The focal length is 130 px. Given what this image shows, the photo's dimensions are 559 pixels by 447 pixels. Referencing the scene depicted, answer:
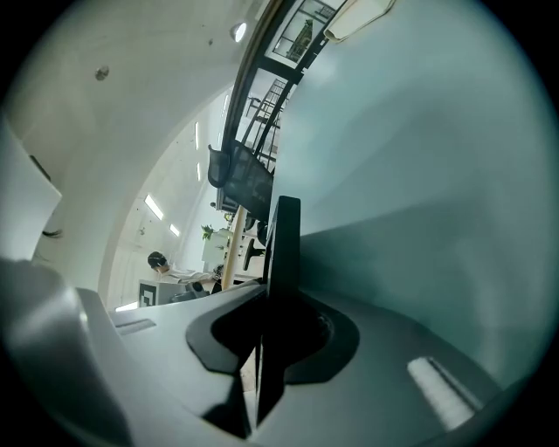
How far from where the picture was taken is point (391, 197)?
0.06 meters

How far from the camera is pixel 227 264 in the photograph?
97.4 centimetres

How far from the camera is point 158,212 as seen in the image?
9.537 ft

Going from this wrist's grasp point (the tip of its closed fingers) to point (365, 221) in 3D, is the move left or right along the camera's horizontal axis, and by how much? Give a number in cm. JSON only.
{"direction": "right", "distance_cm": 5.8}

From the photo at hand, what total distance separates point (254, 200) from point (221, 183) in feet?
0.96

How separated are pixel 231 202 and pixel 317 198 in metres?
1.60

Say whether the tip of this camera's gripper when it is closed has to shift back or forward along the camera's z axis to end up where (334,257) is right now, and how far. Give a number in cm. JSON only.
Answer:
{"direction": "back", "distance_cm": 2.4}

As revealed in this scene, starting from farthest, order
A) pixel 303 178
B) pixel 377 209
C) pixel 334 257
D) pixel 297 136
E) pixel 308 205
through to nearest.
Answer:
pixel 297 136 → pixel 303 178 → pixel 308 205 → pixel 334 257 → pixel 377 209

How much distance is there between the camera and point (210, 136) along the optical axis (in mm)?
4420

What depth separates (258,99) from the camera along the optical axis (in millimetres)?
3350

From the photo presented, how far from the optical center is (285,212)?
3.56 inches

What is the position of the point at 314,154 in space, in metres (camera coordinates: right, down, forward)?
(0.043, -0.078, 0.142)

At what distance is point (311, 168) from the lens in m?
0.14

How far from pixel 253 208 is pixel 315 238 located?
90.0 cm

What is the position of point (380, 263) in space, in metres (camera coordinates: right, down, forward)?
(0.051, 0.021, 0.054)

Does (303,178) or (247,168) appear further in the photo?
(247,168)

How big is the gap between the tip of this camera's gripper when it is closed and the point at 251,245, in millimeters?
873

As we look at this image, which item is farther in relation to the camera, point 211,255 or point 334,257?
point 211,255

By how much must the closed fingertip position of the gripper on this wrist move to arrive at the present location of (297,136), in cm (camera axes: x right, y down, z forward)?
(4.2, -20.6, 10.8)

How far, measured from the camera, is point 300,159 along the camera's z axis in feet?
0.59

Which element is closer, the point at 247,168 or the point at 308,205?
the point at 308,205

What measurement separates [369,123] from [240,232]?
1.10 metres

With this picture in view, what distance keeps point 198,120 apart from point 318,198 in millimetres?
5460

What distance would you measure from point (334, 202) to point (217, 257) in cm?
139.9

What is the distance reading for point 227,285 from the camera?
2.983 feet

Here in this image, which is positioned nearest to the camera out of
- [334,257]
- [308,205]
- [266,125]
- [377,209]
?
[377,209]

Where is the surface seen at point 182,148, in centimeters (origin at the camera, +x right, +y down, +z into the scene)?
(-315.9, -237.3, 344.2)
